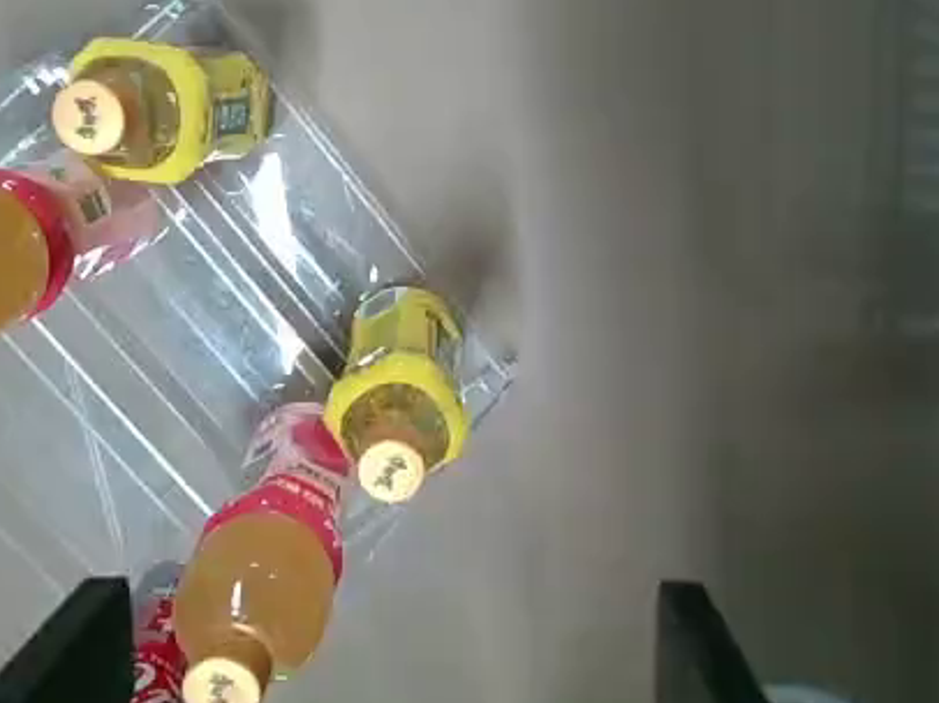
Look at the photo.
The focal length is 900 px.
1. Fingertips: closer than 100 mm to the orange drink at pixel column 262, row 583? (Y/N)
N
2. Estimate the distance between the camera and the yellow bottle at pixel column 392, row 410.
Its depth is about 408 mm.
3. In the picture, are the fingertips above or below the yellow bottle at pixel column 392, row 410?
The fingertips appear below the yellow bottle at pixel column 392, row 410 in the picture.
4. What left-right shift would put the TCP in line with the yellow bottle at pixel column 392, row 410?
About 21 mm left, I think.
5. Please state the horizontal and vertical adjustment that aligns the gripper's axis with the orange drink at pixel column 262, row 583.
Move the gripper 70 mm left and 87 mm down.
